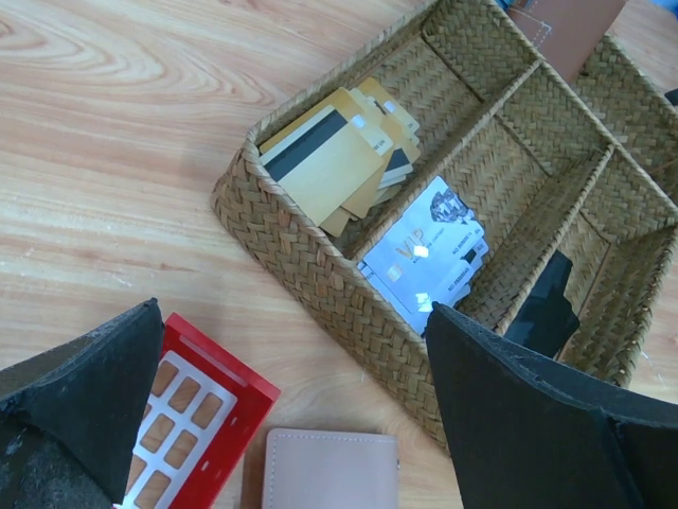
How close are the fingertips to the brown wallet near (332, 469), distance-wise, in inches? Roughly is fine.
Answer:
5
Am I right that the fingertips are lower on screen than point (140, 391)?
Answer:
no
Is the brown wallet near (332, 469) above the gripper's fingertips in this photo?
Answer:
no
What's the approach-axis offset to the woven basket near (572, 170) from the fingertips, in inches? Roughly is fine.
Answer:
8
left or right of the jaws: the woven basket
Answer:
right
